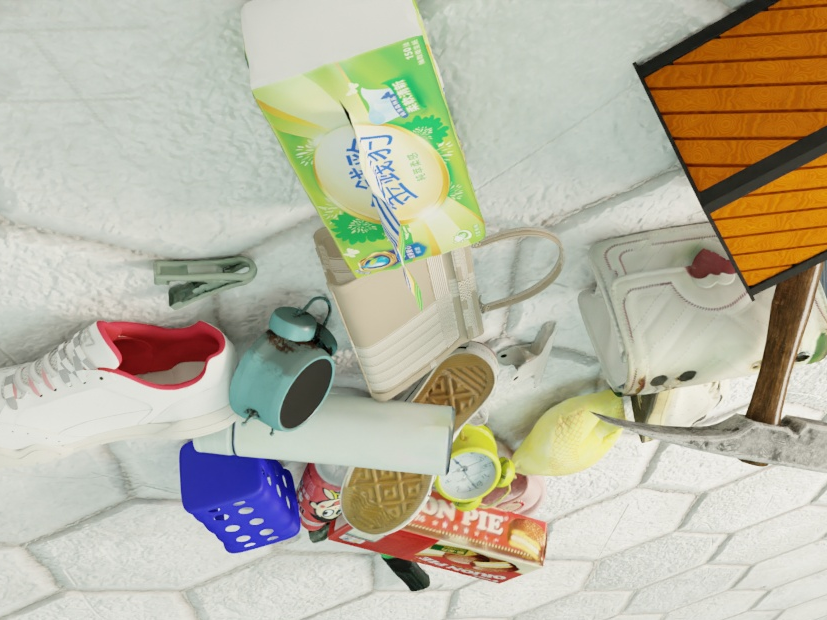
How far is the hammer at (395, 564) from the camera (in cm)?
125.8
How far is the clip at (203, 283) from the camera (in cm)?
70.8
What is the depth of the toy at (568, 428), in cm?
107.5
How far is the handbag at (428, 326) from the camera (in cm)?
78.0
